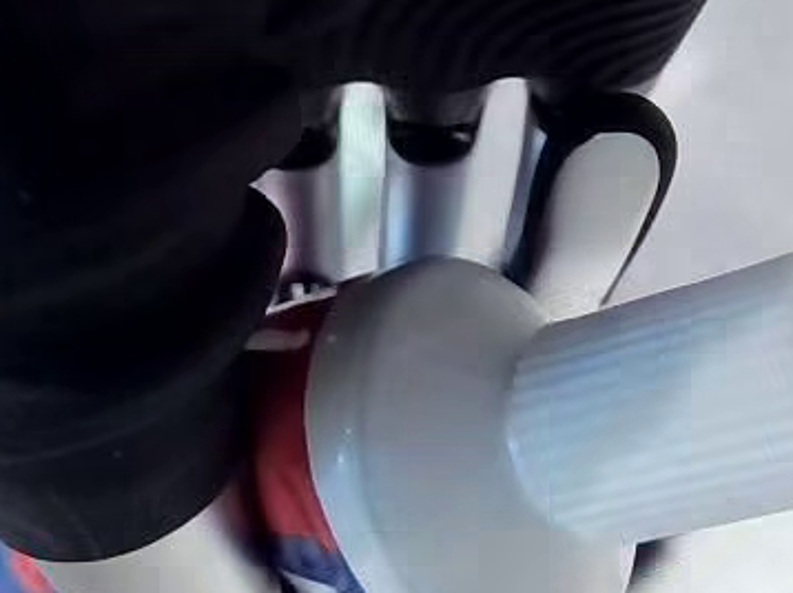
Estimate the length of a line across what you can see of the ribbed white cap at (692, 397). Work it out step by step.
Physical size ≈ 2.7 cm
Opposite edges: (670, 293), (719, 522)
Size in the image = √((719 - 670)² + (522 - 293)²) = 234 px
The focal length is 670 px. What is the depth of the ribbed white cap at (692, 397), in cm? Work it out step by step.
Depth = focal length · physical size / size in the image = 670 · 2.7 / 234 = 7.7 cm
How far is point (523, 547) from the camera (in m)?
0.08
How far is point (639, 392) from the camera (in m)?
0.07
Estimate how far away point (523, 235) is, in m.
0.11
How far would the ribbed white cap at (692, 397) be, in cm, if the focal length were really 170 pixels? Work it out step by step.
Depth = focal length · physical size / size in the image = 170 · 2.7 / 234 = 2.0 cm
